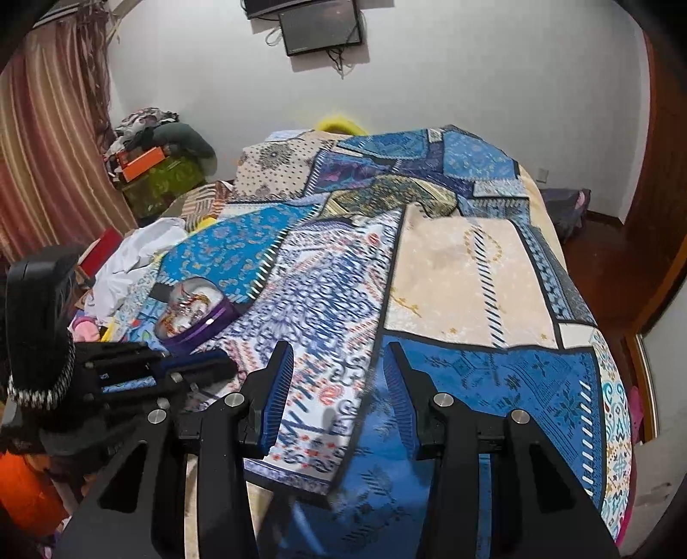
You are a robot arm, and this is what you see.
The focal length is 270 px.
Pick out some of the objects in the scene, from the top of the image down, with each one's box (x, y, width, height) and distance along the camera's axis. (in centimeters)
1. blue patchwork bedspread: [120, 126, 512, 432], 27.2 cm
2. white cloth: [264, 129, 48, 13], 71.3 cm
3. orange box: [122, 147, 43, 35], 115.0 cm
4. white cloth: [84, 218, 104, 107], 69.5 cm

